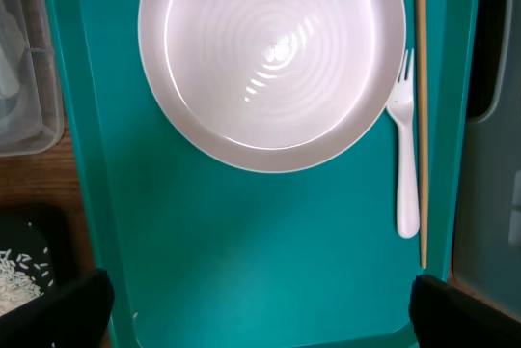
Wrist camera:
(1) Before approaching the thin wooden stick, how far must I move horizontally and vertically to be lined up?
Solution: right 13 cm; up 4 cm
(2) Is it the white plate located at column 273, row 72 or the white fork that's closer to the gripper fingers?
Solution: the white plate
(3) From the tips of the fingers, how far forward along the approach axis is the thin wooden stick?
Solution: 19 cm
